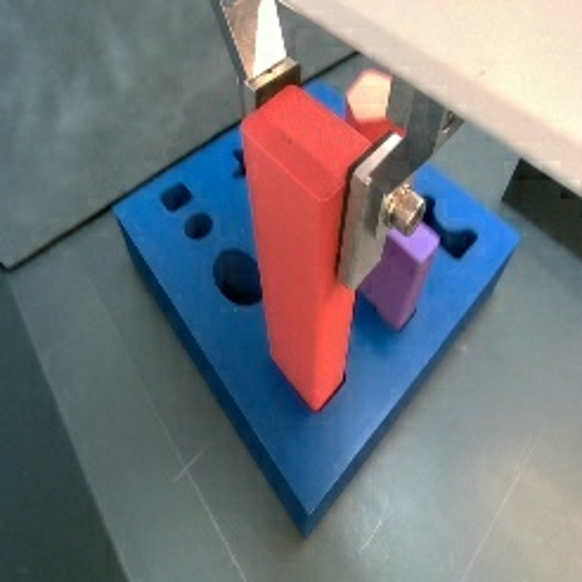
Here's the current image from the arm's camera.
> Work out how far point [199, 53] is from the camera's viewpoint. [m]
About 0.400 metres
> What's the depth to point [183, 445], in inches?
About 10.0 inches
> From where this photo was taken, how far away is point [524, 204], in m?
About 0.366 metres
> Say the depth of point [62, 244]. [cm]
About 34.1 centimetres
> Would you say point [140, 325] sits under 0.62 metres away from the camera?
Yes
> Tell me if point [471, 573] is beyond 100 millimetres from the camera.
Yes
